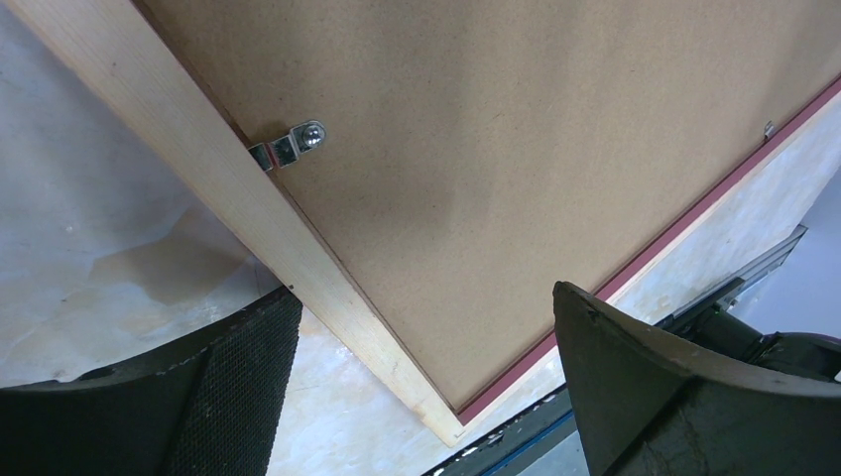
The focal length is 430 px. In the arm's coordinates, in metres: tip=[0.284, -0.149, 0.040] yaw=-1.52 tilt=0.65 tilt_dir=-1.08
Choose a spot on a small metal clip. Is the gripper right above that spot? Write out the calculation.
Small metal clip: at (279, 153)
Going straight down, the gripper lands at: (393, 260)
Error right in the image ≈ -0.035 m
Error up in the image ≈ 0.053 m
Image right, in the arm's axes = (cos(yaw), sin(yaw)) = (cos(-1.52), sin(-1.52)) = (0.051, -0.999)
Image up, in the arm's axes = (-sin(yaw), cos(yaw)) = (0.999, 0.051)
Move = error right × image right + error up × image up = -0.035 × (0.051, -0.999) + 0.053 × (0.999, 0.051) = (0.051, 0.038) m
New position = tip + move = (0.284, -0.149) + (0.051, 0.038) = (0.335, -0.111) m
Distance to move = √(0.051² + 0.038²) = 0.064 m
Lined up (within 0.02 m)? 0.064 ≥ 0.02, so no
